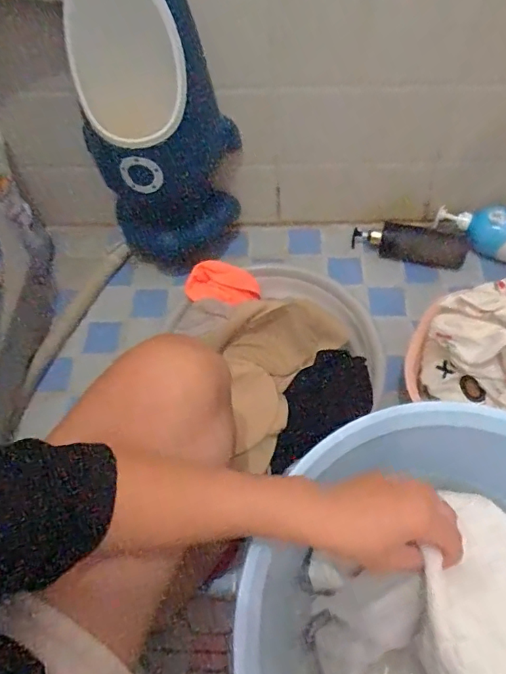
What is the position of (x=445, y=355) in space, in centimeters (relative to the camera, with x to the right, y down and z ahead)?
(28.9, 2.8, 72.2)

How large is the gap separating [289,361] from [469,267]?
446 mm

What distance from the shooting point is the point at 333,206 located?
1.019 meters

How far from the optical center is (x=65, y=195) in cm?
95.5

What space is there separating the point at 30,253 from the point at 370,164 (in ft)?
2.187

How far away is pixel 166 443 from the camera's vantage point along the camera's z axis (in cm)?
41.4

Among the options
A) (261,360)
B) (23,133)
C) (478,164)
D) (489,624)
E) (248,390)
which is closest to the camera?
(489,624)

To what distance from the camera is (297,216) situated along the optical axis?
1034 millimetres

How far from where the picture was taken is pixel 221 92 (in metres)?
0.806

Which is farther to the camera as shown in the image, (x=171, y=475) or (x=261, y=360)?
(x=261, y=360)

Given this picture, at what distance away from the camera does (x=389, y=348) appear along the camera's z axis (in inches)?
35.49

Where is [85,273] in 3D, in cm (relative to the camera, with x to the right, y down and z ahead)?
(-32.4, -12.5, 96.7)

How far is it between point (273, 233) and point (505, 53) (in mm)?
516

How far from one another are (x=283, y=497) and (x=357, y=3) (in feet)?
2.336

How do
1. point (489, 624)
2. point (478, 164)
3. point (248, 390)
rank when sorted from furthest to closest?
point (478, 164), point (248, 390), point (489, 624)

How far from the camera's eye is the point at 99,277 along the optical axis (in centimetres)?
97.6

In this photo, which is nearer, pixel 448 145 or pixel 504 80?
pixel 504 80

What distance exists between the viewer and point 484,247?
92.9 cm

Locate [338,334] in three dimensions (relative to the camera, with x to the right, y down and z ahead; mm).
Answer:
(136, -4, 772)

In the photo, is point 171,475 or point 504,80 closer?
point 171,475

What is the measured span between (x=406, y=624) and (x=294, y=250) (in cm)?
72.7

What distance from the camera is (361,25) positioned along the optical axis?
730 mm

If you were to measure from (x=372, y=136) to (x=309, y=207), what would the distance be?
18.8cm
